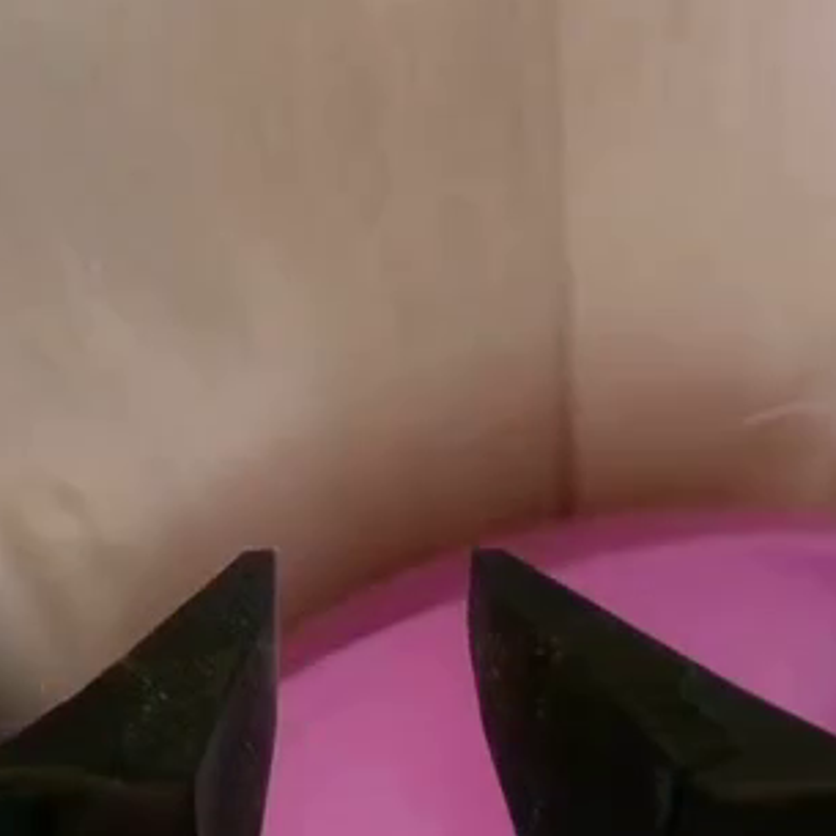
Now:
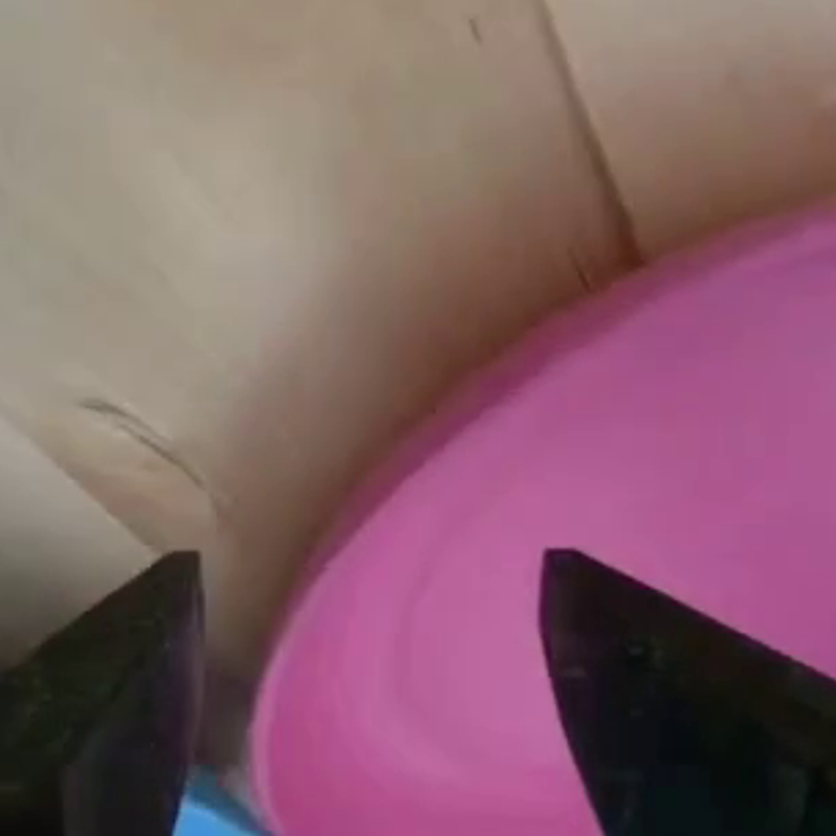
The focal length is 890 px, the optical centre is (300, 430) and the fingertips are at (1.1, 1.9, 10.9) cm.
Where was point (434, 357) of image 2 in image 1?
[367, 545]
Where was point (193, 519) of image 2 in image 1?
[99, 622]
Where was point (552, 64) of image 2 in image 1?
[558, 308]
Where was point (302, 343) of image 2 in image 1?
[266, 490]
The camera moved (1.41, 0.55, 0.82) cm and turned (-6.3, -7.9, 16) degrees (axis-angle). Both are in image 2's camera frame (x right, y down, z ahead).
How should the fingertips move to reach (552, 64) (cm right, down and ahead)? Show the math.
In image 1: (558, 308)
Lens distortion: small
Corrected for the turn = (558, 308) rotated by (6.3, 7.9, -16) degrees = (643, 109)
Shift in x = 643 - 552 = 91 px
Pixels from centre = 643 - 300 = 343 px
Depth = (focal length × move right - pixels from centre × move ahead) / shift = (890 × 1.41 - 343 × 0.82) / 91 = (1254.9 - 281.26) / 91 = 973.64 / 91 = 10.7 cm
Right of the camera = (x - centre x) × depth / focal length = (552 - 300) × 10.7 / 890 = 3.0 cm
Down from the camera = (y - centre y) × depth / focal length = (64 - 430) × 10.7 / 890 = -4.4 cm
Offset = (right, down, depth) - fingertips = (3.0, -4.4, 10.7) - (1.1, 1.9, 10.9) = (1.9, -6.3, -0.2) cm
Between the fingers? no
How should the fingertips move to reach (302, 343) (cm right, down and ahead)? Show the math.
In image 1: (266, 490)
Lens distortion: small
Corrected for the turn = (266, 490) rotated by (6.3, 7.9, -16) degrees = (392, 383)
Shift in x = 392 - 302 = 90 px
Pixels from centre = 392 - 300 = 92 px
Depth = (focal length × move right - pixels from centre × move ahead) / shift = (890 × 1.41 - 92 × 0.82) / 90 = (1254.9 - 75.44) / 90 = 1179.46 / 90 = 13.1 cm
Right of the camera = (x - centre x) × depth / focal length = (302 - 300) × 13.1 / 890 = 0.0 cm
Down from the camera = (y - centre y) × depth / focal length = (343 - 430) × 13.1 / 890 = -1.3 cm
Offset = (right, down, depth) - fingertips = (0.0, -1.3, 13.1) - (1.1, 1.9, 10.9) = (-1.1, -3.2, 2.2) cm
Between the fingers? no
